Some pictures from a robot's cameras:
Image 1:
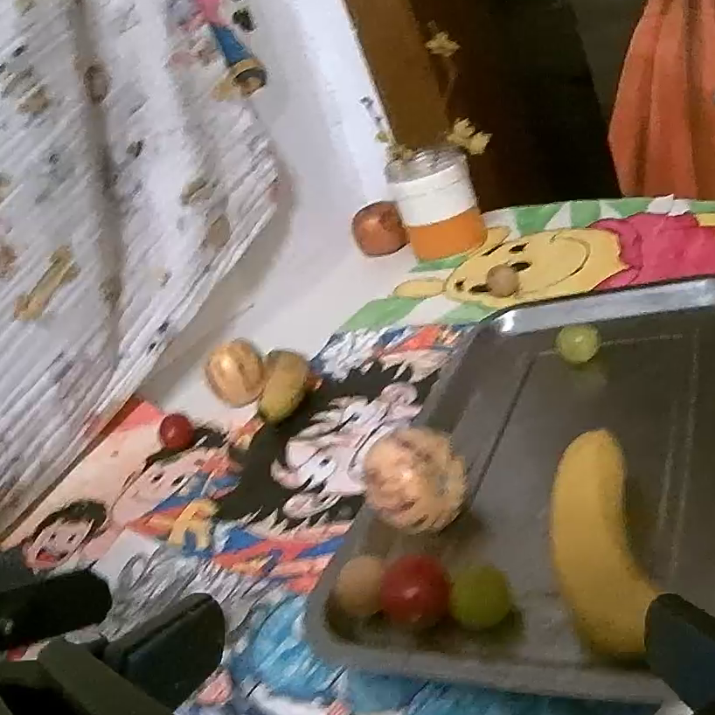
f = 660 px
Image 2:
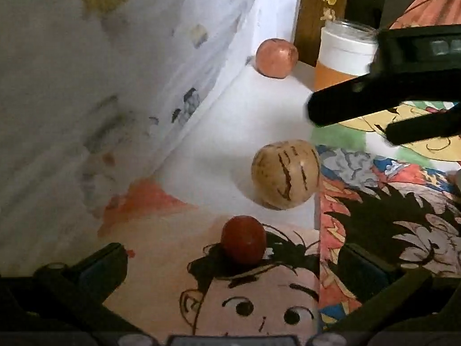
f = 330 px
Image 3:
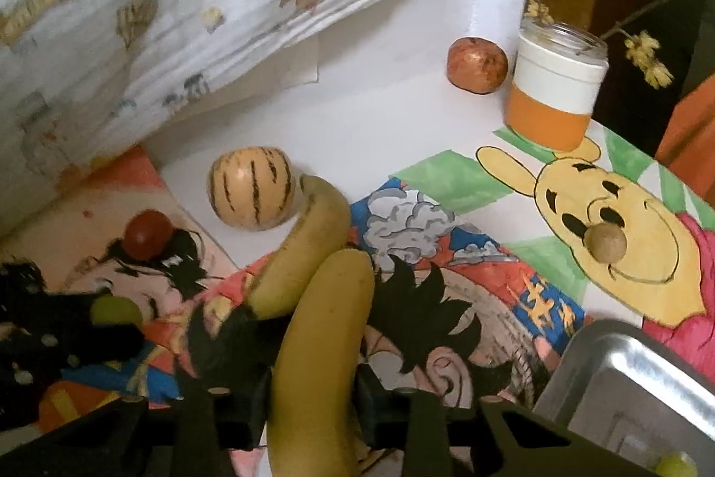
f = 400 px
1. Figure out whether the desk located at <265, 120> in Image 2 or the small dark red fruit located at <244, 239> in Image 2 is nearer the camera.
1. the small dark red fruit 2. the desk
1
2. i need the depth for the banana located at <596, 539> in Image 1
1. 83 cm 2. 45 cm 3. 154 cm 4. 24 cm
4
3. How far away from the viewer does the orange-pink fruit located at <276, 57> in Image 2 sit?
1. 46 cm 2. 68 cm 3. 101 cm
1
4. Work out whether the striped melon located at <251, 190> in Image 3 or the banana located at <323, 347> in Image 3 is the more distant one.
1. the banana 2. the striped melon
2
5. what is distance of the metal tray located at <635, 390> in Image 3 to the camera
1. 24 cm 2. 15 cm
2
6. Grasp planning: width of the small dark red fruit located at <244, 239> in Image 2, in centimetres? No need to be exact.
3 cm
